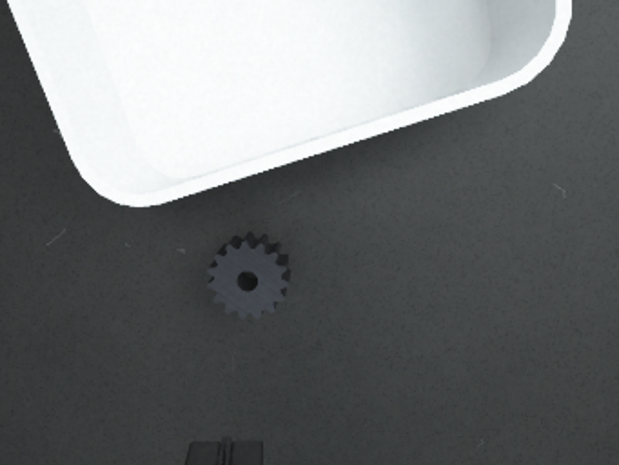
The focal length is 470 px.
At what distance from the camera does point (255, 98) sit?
7.47 inches

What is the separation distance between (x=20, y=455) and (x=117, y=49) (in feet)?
0.679

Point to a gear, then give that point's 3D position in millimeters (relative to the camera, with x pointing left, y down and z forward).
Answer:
(244, 286), at (28, 23, 197)

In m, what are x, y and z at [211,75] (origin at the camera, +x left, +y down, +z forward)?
(0.039, -0.062, 0.188)

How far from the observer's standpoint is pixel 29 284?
21.1 cm

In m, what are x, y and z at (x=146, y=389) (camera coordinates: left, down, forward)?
(0.080, 0.076, 0.222)

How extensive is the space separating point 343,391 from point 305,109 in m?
0.127

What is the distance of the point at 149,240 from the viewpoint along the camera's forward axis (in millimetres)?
206

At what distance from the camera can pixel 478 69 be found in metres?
0.187

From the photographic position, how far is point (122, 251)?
20.7cm

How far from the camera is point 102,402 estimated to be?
0.224 metres

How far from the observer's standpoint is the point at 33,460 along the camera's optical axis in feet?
0.762

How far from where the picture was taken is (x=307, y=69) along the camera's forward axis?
187 millimetres
